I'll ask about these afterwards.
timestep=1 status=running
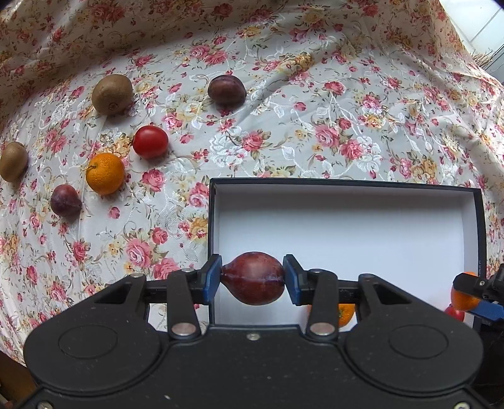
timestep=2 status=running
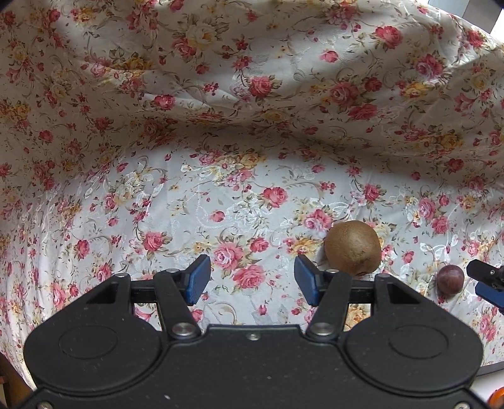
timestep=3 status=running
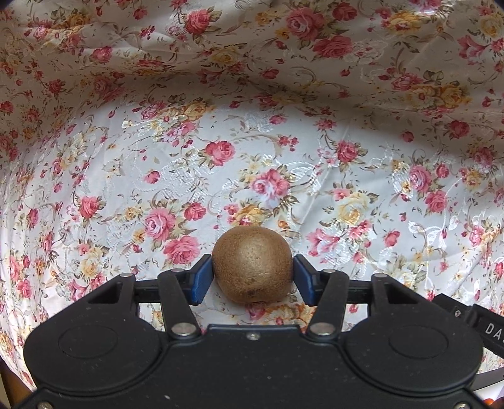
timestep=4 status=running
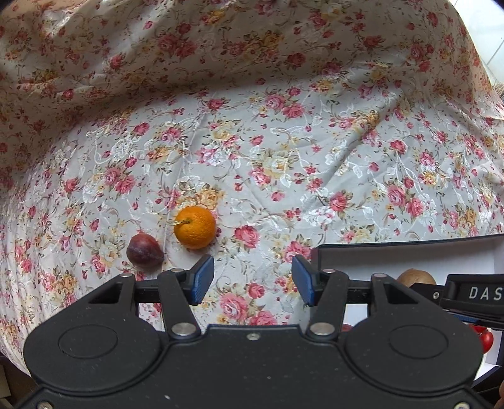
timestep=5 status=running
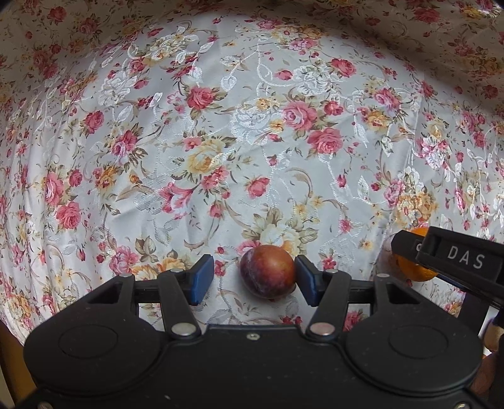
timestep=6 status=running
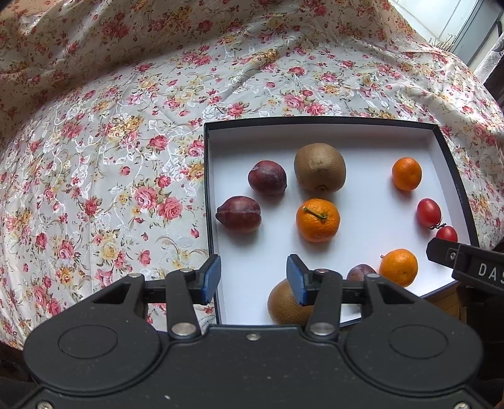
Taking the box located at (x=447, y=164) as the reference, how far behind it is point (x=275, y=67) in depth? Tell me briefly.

It's 8.7 centimeters farther away.

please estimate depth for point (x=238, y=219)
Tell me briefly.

Point (x=238, y=219) sits about 21.3 centimeters away.

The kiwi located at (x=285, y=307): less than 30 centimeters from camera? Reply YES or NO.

YES

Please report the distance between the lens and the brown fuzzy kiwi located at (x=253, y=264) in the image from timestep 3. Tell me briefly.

12.3 centimeters from the camera.

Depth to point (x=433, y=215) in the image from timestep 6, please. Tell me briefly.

It's 22.2 centimeters away.

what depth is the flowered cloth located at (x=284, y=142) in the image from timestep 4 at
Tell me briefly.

That's 27.9 centimeters.

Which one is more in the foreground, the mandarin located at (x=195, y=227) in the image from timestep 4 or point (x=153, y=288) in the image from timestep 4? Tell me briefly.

Point (x=153, y=288) in the image from timestep 4, by the look of it.

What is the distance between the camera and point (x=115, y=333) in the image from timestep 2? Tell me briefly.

Depth: 5.1 centimeters.

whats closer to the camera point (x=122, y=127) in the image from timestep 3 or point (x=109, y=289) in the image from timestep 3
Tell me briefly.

Point (x=109, y=289) in the image from timestep 3 is the nearer one.

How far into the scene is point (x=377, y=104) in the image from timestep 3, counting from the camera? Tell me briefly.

Approximately 18.2 centimeters.

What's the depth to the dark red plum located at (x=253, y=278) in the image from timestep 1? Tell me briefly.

Roughly 12.4 centimeters from the viewpoint.

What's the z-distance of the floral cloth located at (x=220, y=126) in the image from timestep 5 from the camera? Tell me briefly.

Approximately 17.6 centimeters.

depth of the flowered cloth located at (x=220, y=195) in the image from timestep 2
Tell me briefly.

Approximately 25.1 centimeters.

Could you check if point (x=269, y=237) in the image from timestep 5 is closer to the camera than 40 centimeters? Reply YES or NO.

YES

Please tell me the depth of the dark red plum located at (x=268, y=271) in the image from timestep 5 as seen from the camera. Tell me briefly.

13.3 centimeters or so.

